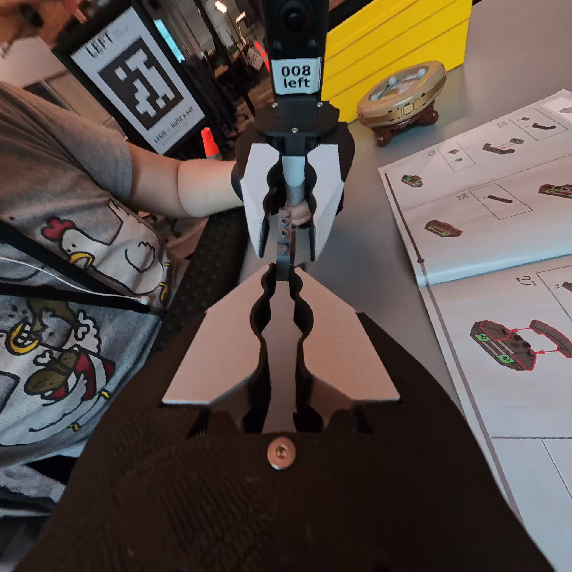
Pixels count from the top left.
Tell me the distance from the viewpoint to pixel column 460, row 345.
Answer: 0.153 meters.
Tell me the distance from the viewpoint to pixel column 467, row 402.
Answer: 0.136 meters.
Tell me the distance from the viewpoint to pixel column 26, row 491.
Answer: 0.383 meters.
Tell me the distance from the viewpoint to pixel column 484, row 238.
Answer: 0.176 meters.
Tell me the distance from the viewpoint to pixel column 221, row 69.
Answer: 4.958 meters.
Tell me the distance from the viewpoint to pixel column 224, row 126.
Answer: 2.860 meters.
